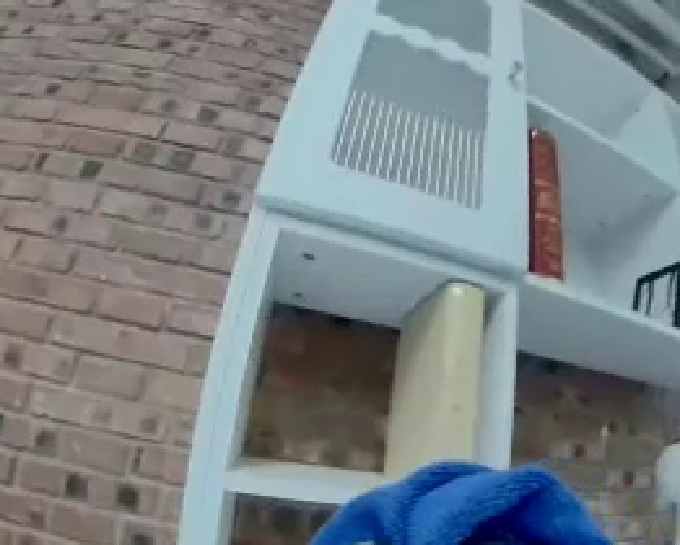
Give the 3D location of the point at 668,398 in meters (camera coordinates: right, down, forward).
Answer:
(0.841, 0.292, 0.758)

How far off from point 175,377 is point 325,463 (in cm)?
28.3

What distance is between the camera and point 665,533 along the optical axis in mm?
621

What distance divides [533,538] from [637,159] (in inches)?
30.00

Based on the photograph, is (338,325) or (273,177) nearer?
(273,177)

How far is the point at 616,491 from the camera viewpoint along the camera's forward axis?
660 mm

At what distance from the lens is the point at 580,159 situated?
63.3cm

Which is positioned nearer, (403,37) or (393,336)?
(403,37)

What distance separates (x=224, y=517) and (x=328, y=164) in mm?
361

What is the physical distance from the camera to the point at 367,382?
2.141 ft

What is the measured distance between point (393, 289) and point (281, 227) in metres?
0.162

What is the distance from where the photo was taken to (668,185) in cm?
61.0

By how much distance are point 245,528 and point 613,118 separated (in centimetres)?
118.7

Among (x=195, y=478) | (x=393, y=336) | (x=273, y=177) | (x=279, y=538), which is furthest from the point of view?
(x=393, y=336)

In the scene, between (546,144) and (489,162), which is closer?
(489,162)

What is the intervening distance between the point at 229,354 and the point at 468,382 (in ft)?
0.770

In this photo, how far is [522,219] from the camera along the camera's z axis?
44.1cm

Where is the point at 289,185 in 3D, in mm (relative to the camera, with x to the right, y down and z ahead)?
(-50, -86, 396)

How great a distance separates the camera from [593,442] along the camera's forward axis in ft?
2.284

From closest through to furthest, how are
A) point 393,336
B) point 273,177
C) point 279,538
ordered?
point 273,177 → point 279,538 → point 393,336

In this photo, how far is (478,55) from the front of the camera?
554 mm

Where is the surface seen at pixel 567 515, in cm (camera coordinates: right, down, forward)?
(6.4, 6.7, 8.5)

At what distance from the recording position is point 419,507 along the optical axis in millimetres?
97
